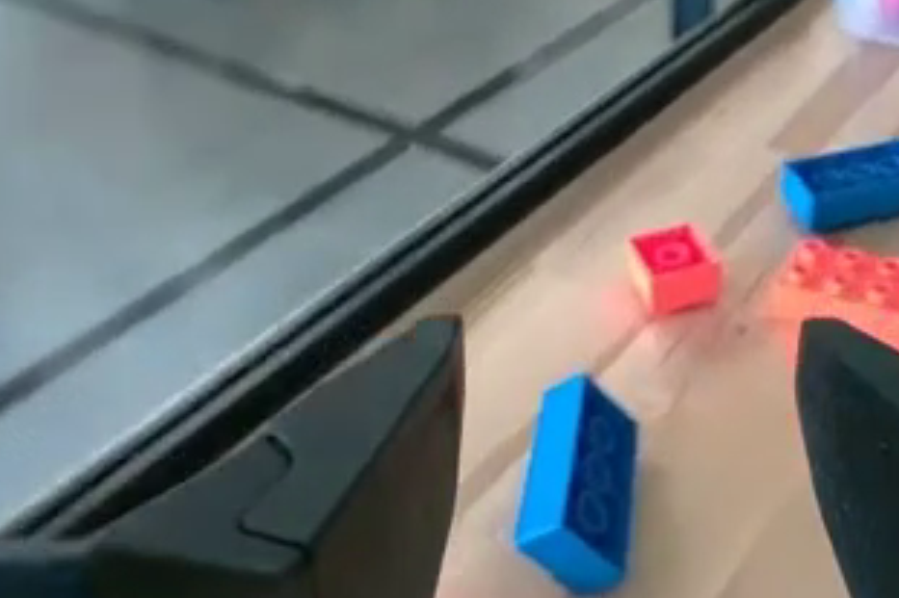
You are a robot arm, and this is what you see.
Q: For the orange block seen at (862, 284) to be kept by the crop, which half of the frame should be trimmed off, left or right?
A: left
Q: If this shot were displayed mirrored, like a selfie preview, is the orange block seen at (862, 284) on the right or left of the small red block seen at (674, 267)?
A: left
Q: If the robot kept only the right half of the image, would the small red block seen at (674, 267) still be visible?
A: yes
